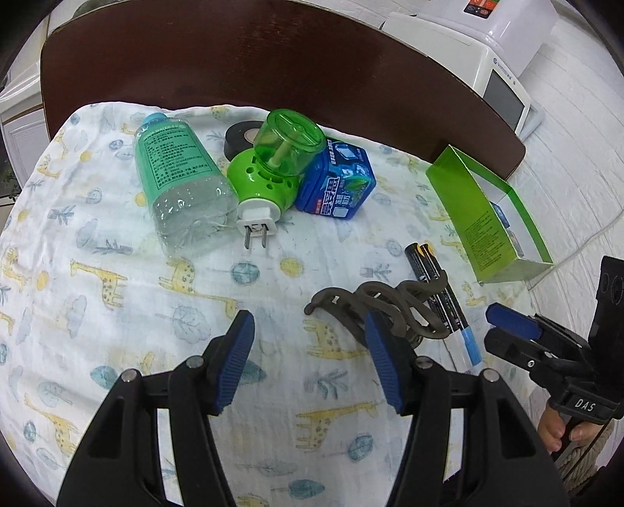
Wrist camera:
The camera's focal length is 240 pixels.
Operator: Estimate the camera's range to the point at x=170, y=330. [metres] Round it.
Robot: approx. 0.12 m
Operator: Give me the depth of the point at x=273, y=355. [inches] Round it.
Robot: approx. 5 in
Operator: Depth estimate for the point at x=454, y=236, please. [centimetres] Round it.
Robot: approx. 29 cm
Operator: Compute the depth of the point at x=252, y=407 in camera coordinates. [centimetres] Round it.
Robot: approx. 12 cm
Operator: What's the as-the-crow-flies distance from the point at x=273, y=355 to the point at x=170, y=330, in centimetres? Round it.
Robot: approx. 7 cm
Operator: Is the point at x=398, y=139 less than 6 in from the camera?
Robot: no
